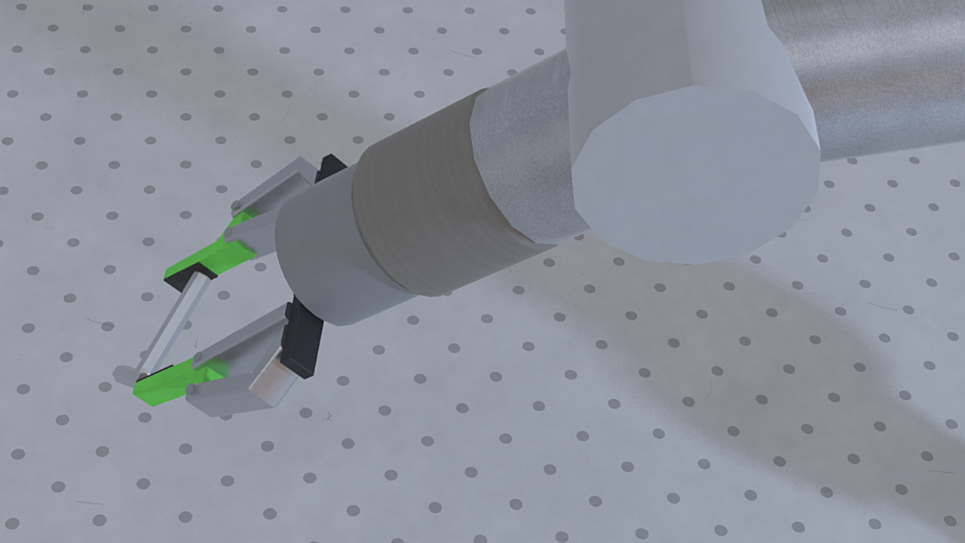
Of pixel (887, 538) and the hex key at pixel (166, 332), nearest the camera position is the hex key at pixel (166, 332).
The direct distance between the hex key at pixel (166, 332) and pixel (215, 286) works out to 28 cm.
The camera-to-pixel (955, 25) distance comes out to 54 cm.
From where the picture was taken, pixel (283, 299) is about 99 cm away.
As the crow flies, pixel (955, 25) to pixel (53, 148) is 66 cm.
